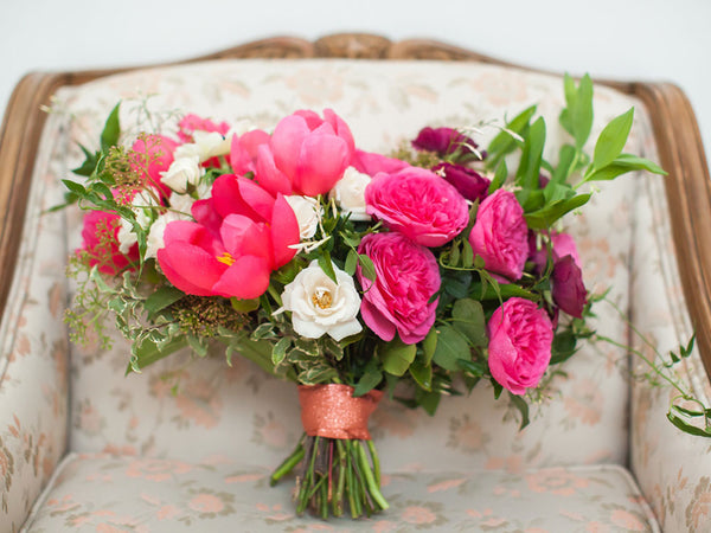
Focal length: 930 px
> Determine whether the pink peony near (230, 241) or the bundled stems is closer to the camera.
the pink peony
> How far away from the viewer does the magenta rose near (398, 287) sit?
74 cm
> Depth order question: does the copper ribbon wrap come after pixel (97, 398) going away from the camera?
no
> 40 cm: is the bouquet near (345, 265) farther than that from the camera?
yes
> Please report the distance between the lens and pixel (161, 24).
110 cm
> Between the magenta rose near (398, 287) and the bouquet near (345, 265), what's the distance?
5 cm
> what is distance of pixel (619, 419) to the camera
95 cm
> What's the distance from my viewpoint to pixel (159, 90)?
98 cm
